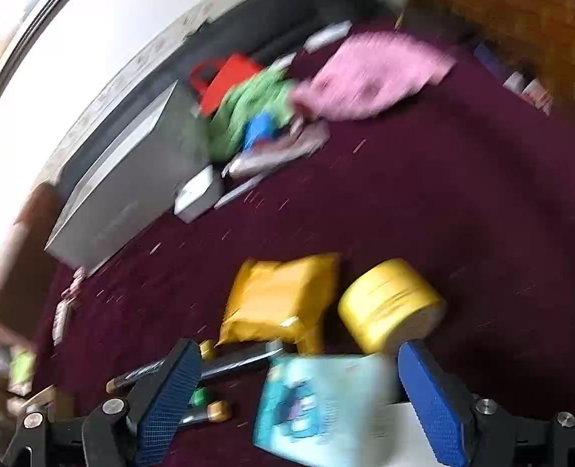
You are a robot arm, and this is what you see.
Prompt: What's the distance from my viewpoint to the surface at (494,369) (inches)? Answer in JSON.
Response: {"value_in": 4.5}

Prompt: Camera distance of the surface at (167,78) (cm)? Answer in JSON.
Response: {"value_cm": 116.6}

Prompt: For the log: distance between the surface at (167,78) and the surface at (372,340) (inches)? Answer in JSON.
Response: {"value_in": 54.8}

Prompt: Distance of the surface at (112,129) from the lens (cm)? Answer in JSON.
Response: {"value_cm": 124.8}

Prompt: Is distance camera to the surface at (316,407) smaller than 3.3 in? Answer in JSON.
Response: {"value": false}

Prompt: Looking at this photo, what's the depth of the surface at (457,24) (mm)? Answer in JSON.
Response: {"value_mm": 729}

